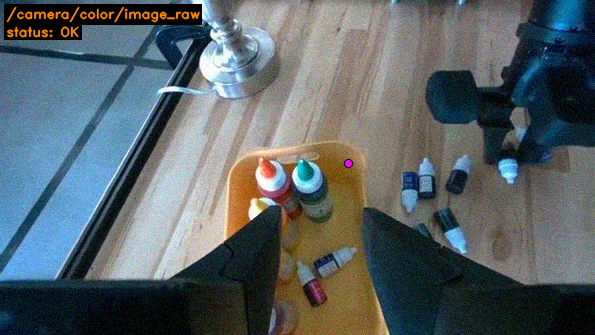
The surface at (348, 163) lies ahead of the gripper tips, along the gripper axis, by 21.9 cm.
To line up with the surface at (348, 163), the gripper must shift right.
